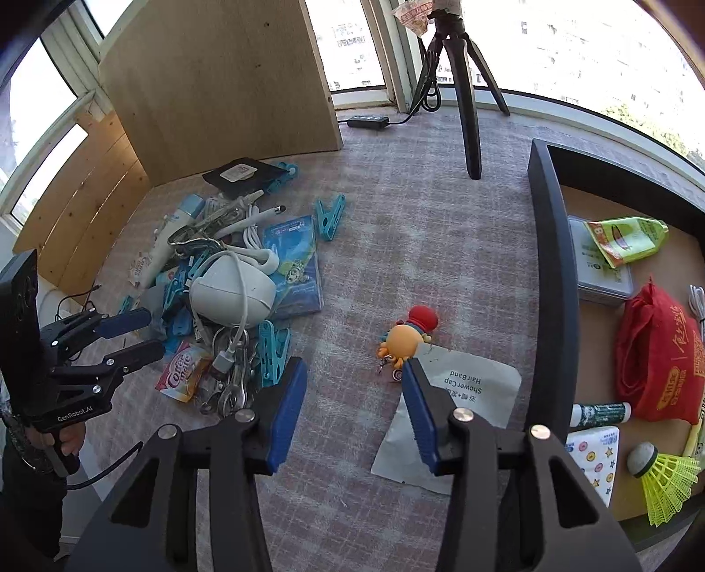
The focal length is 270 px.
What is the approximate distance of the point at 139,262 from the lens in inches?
14.07

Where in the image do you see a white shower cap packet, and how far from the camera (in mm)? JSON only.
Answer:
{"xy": [486, 386], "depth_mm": 151}

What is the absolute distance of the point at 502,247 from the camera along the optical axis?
20.5 centimetres

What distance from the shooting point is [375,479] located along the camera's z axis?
0.501ft

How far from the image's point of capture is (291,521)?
0.15m

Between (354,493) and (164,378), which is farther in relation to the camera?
(164,378)

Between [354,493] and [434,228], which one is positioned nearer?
[354,493]

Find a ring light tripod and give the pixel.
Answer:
(467, 88)

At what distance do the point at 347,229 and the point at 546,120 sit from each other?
1.172ft

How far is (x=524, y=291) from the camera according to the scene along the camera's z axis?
0.602 feet

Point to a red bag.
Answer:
(661,352)

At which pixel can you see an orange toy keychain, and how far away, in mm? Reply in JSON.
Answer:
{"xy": [406, 339], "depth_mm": 177}

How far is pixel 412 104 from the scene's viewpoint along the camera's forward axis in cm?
31.9

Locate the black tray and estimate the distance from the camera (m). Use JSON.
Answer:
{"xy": [547, 247], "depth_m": 0.168}

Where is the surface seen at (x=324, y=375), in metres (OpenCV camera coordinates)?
(-0.022, 0.062, 0.197)

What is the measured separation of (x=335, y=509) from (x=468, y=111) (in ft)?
1.20

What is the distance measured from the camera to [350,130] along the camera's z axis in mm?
352

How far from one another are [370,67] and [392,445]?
50.5 cm

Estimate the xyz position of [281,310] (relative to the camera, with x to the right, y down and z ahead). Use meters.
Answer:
(-0.061, 0.015, 0.226)

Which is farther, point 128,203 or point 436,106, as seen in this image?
point 128,203

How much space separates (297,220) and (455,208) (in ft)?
0.52

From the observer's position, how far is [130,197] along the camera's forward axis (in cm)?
48.8

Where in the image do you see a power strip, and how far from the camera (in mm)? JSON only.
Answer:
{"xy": [368, 121], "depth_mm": 328}
